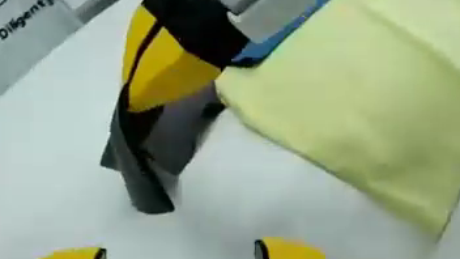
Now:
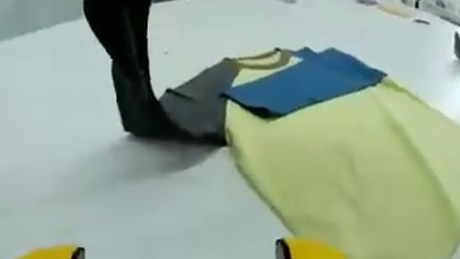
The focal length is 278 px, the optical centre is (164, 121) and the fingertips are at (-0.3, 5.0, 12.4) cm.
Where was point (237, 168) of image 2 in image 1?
[243, 124]
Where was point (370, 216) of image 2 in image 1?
[385, 117]
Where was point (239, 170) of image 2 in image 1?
[246, 126]
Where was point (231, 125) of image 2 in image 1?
[222, 88]
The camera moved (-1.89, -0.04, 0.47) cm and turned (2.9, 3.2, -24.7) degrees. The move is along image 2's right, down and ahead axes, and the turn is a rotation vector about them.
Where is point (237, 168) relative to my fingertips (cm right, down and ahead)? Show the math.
Same point in image 1: (243, 124)
Lens distortion: small
Without the rotation = (243, 124) rotated by (-2.9, -3.2, 24.7) degrees = (216, 167)
Shift in x = 216 - 237 = -21 px
Pixels from centre = 216 - 164 = 52 px
Depth = (focal length * move right - pixels from centre * move ahead) / shift = (278 * (-1.89) - 52 * 0.47) / (-21) = (-525.42 - 24.44) / (-21) = -549.86 / (-21) = 26.2 cm
Right of the camera: about 7.0 cm
Down from the camera: about 4.5 cm
From the fingertips = (right, down, depth) - fingertips = (7.0, 4.5, 26.2) - (-0.3, 5.0, 12.4) = (7.3, -0.5, 13.8) cm
Between the fingers? no
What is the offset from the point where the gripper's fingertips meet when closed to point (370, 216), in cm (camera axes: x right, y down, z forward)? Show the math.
Same point in image 1: (385, 117)
Lens distortion: too large to triangulate
Estimated depth: about 18.1 cm
Right of the camera: about 17.8 cm
Down from the camera: about 8.2 cm
From the fingertips = (right, down, depth) - fingertips = (17.8, 8.2, 18.1) - (-0.3, 5.0, 12.4) = (18.1, 3.2, 5.7) cm
Between the fingers? no
